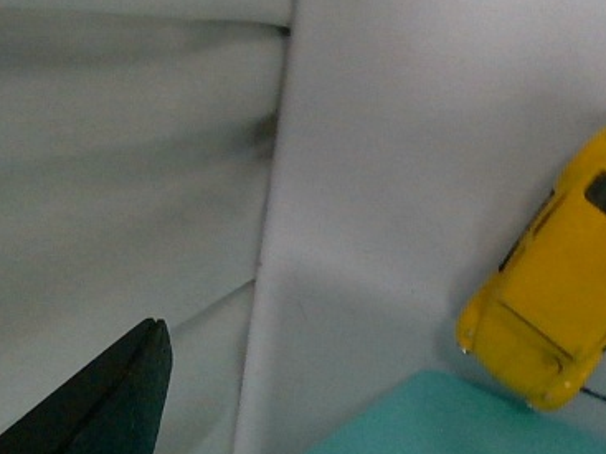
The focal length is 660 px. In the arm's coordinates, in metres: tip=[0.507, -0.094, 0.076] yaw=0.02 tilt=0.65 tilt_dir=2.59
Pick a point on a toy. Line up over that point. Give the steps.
Toy: pixel (595, 260)
Where the gripper would land: (592, 202)
Offset right in the picture: about 0.003 m
Offset up in the picture: about -0.016 m
Picture right, in the arm's axes = (cos(yaw), sin(yaw)) = (cos(0.02), sin(0.02)) = (1.000, 0.020)
Picture up, in the arm's axes = (-sin(yaw), cos(yaw)) = (-0.020, 1.000)
Move = offset right * picture right + offset up * picture up = 0.003 * (1.000, 0.020) + (-0.016) * (-0.020, 1.000) = (0.003, -0.016) m
New position = tip + move = (0.507, -0.094) + (0.003, -0.016) = (0.510, -0.110) m
Length of the move = sqrt(0.003^2 + (-0.016)^2) = 0.016 m
Lined up before the move (within 0.02 m)? 0.016 < 0.02, so yes
